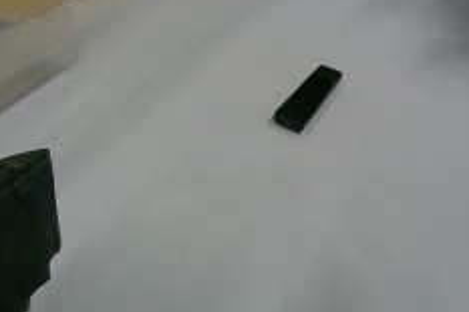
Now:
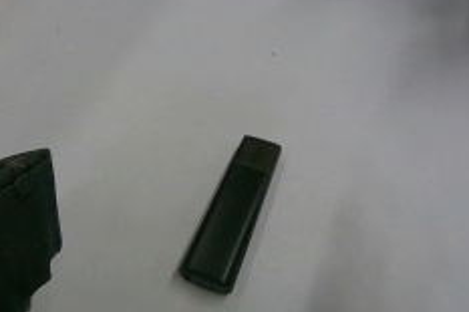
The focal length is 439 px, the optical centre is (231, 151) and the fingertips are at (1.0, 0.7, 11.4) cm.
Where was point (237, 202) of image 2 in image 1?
[311, 92]
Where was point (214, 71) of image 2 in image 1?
[304, 35]
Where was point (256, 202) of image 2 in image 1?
[323, 94]
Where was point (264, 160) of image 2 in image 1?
[331, 77]
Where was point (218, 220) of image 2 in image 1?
[297, 97]
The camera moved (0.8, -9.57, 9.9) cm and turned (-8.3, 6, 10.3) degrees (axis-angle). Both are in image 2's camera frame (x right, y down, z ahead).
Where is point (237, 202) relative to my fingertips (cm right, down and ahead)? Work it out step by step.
Match in image 1: (311, 92)
Lens distortion: small
Corrected for the turn = (311, 92) rotated by (8.3, -6, -10.3) degrees = (248, 17)
Shift in y = 17 - 202 = -185 px
Pixels from centre = 17 - 151 = -134 px
Depth = (focal length * move down - pixels from centre * move ahead) / shift = (439 * (-9.57) - (-134) * 9.9) / (-185) = (-4201.23 - (-1326.6)) / (-185) = -2874.63 / (-185) = 15.5 cm
Right of the camera = (x - centre x) * depth / focal length = (237 - 231) * 15.5 / 439 = 0.2 cm
Down from the camera = (y - centre y) * depth / focal length = (202 - 151) * 15.5 / 439 = 1.8 cm
From the fingertips = (right, down, depth) - fingertips = (0.2, 1.8, 15.5) - (1.0, 0.7, 11.4) = (-0.8, 1.1, 4.1) cm
Would closing now pinch that exact spot? no
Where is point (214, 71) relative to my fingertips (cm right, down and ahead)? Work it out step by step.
Match in image 1: (304, 35)
Lens distortion: small
Corrected for the turn = (304, 35) rotated by (8.3, -6, -10.3) degrees = (232, -42)
Shift in y = -42 - 71 = -113 px
Pixels from centre = -42 - 151 = -193 px
Depth = (focal length * move down - pixels from centre * move ahead) / shift = (439 * (-9.57) - (-193) * 9.9) / (-113) = (-4201.23 - (-1910.7)) / (-113) = -2290.53 / (-113) = 20.3 cm
Right of the camera = (x - centre x) * depth / focal length = (214 - 231) * 20.3 / 439 = -0.8 cm
Down from the camera = (y - centre y) * depth / focal length = (71 - 151) * 20.3 / 439 = -3.7 cm
From the fingertips = (right, down, depth) - fingertips = (-0.8, -3.7, 20.3) - (1.0, 0.7, 11.4) = (-1.8, -4.4, 8.9) cm
Would closing now pinch that exact spot? no
